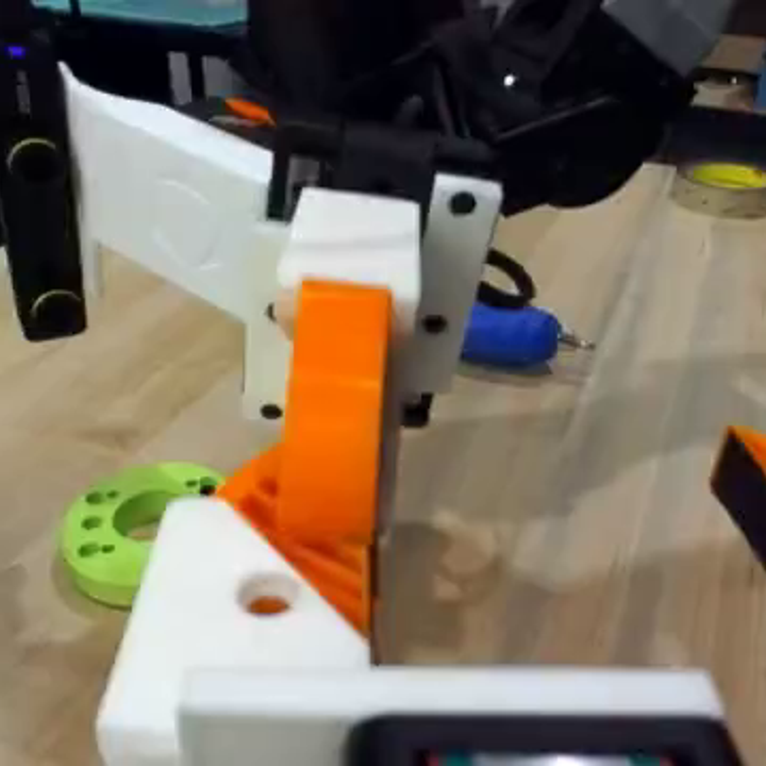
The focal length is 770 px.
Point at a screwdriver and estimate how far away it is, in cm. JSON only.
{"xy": [513, 337], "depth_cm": 50.8}
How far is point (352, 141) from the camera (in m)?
0.21
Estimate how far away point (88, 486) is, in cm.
43.7
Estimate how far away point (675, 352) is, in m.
0.55
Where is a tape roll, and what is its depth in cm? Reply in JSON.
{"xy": [726, 190], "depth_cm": 75.1}
